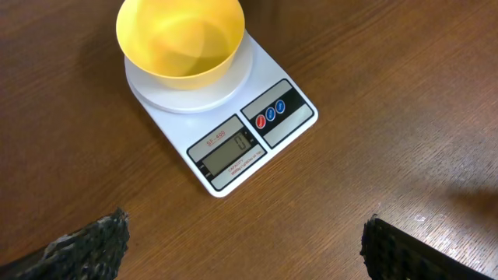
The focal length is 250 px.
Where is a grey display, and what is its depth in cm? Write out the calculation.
Location: (236, 146)
Endpoints: (207, 168), (246, 138)
Size in the image = √((246 - 207)² + (168 - 138)²) = 49 px
Actual size ≈ 5.1 cm
Depth = focal length · actual size / size in the image = 250 · 5.1 / 49 = 26.0 cm
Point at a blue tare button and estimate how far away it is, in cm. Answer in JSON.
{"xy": [281, 105], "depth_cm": 28.8}
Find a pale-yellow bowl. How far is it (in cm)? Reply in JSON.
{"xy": [180, 35], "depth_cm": 28.3}
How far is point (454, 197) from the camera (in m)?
0.286
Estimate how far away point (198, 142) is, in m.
0.269
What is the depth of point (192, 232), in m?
0.262
